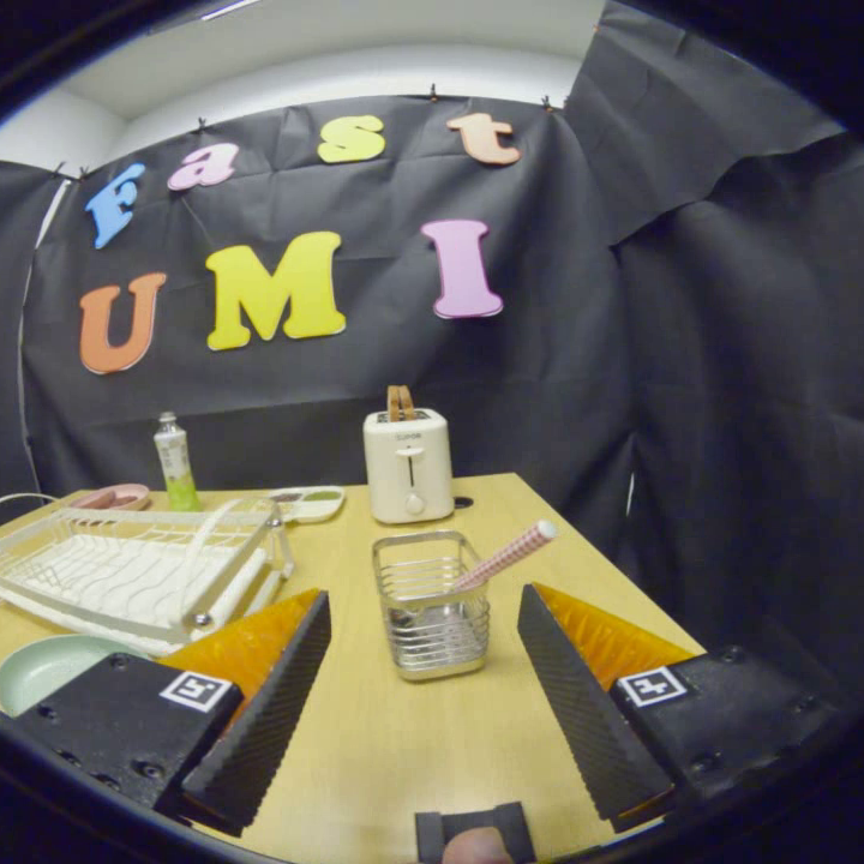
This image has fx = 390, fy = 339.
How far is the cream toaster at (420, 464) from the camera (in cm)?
52.5
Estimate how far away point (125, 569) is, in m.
0.335
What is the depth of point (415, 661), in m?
0.216
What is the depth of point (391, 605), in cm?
20.7
